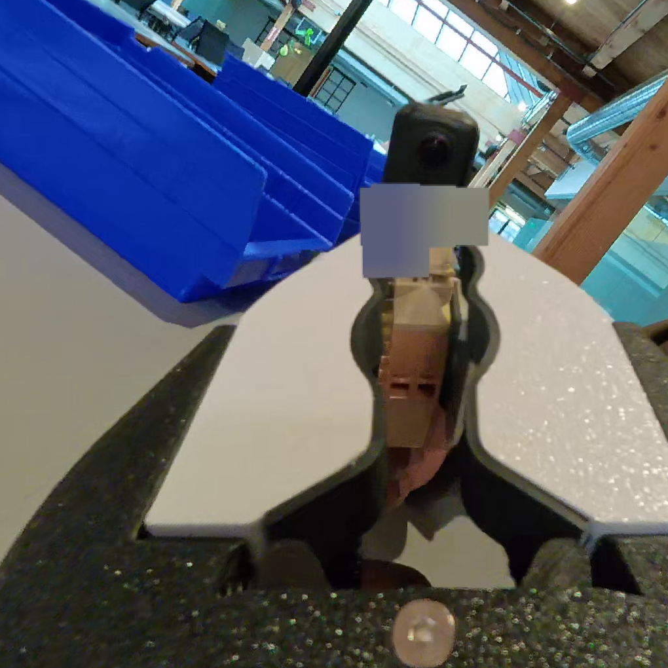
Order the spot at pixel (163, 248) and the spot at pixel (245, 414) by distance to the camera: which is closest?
spot at pixel (245, 414)
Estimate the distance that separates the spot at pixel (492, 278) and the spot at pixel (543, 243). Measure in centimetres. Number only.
183.7
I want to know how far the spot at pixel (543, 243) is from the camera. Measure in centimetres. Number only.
175.8
